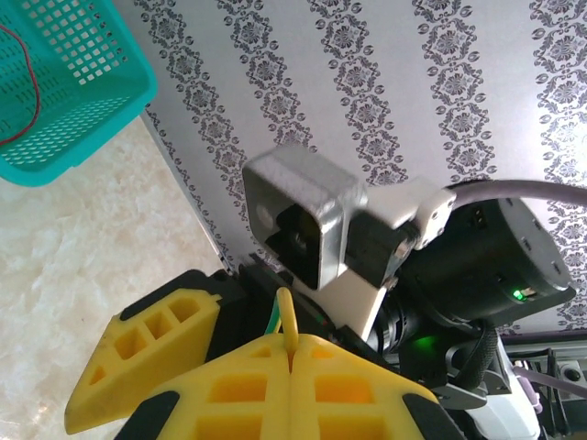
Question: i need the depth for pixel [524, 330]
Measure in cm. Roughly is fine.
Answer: About 74 cm

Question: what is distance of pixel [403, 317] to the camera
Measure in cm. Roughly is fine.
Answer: About 20 cm

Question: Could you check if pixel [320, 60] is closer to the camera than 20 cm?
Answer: Nope

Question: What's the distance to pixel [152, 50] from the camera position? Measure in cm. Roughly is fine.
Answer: About 61 cm

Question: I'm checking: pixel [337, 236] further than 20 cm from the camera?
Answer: Nope

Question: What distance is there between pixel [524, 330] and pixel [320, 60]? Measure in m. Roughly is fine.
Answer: About 0.68 m

